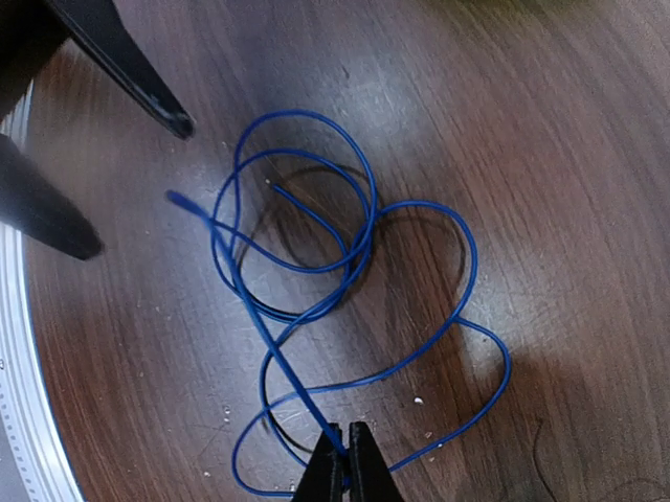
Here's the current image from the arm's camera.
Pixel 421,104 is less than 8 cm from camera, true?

No.

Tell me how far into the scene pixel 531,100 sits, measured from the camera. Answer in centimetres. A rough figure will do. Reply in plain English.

Pixel 531,100 sits about 13 cm away.

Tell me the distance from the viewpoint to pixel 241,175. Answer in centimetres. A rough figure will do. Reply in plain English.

About 17 cm.

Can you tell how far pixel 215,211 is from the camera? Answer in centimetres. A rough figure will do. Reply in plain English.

The depth is 17 cm.

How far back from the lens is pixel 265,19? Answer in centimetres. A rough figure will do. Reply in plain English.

18 cm.

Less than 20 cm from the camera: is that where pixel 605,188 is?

Yes.

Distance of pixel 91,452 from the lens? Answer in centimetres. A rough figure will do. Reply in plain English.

Depth: 18 cm.

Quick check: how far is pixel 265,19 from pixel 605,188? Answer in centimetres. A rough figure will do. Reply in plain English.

~20 cm

